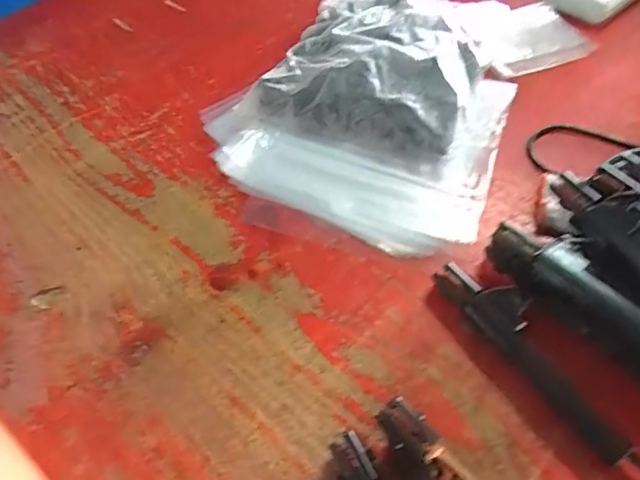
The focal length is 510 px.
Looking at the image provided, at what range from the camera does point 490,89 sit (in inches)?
26.34

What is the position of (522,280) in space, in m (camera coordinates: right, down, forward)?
(0.185, 0.035, 0.477)

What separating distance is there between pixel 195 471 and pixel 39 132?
1.623 feet

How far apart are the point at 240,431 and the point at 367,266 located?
0.648ft

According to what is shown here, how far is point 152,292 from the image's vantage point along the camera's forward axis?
1.734ft

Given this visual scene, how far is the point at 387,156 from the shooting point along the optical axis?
60.9 centimetres

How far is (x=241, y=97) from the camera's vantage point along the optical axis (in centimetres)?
67.7

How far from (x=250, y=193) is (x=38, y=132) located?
0.32 meters

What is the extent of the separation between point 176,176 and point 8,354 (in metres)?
0.25

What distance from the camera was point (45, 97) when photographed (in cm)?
71.6

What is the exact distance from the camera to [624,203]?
0.45m

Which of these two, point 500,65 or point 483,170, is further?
point 500,65

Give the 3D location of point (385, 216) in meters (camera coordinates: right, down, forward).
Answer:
(0.071, -0.028, 0.563)

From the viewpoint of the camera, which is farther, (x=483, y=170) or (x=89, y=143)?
(x=89, y=143)

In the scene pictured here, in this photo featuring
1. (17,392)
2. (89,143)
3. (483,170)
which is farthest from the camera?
(89,143)

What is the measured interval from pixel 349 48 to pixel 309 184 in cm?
21.6

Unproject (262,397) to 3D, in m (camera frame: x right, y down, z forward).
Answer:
(-0.050, 0.134, 0.466)

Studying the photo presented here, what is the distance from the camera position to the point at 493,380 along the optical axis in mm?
457

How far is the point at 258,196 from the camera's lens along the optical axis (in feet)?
1.94

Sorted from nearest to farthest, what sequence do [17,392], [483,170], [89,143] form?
1. [17,392]
2. [483,170]
3. [89,143]

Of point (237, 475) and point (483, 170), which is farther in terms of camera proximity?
point (483, 170)

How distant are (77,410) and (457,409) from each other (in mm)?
328

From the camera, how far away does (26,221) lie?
1.936 feet
